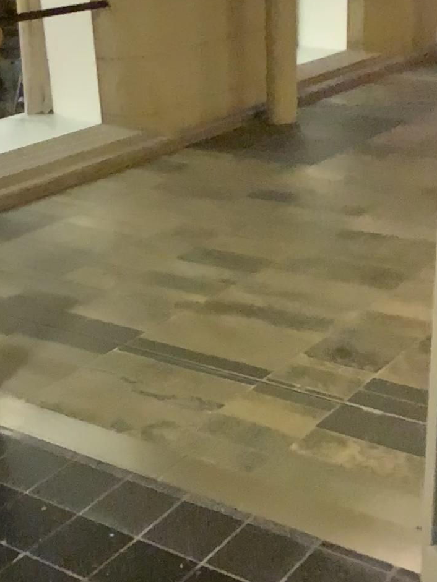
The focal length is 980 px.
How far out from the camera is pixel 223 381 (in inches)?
128

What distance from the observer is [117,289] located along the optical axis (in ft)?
13.5

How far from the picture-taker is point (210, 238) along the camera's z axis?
4.70 metres

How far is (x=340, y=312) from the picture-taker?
3750 mm

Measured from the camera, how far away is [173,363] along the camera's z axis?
3405 millimetres

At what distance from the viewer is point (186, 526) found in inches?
98.1

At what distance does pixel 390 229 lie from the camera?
4.63 meters

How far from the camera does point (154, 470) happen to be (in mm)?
2743
